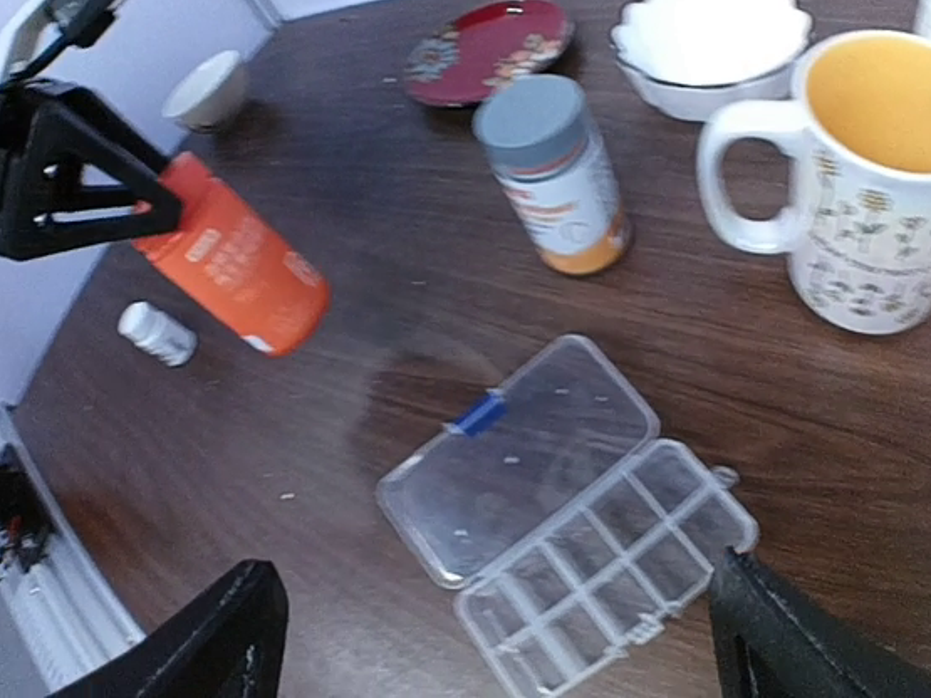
the small white bottle separation from fingertips - 16.2 inches
